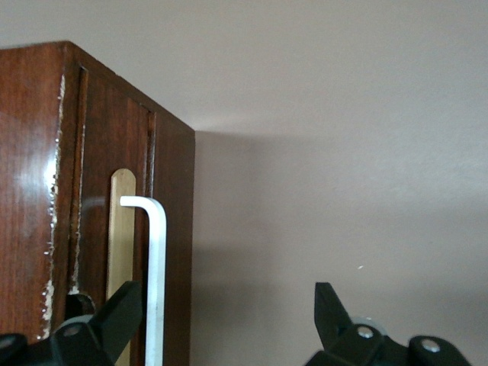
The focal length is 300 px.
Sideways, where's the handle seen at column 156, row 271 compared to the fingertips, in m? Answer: 0.05 meters left
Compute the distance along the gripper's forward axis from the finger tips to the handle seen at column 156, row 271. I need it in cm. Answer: about 4 centimeters
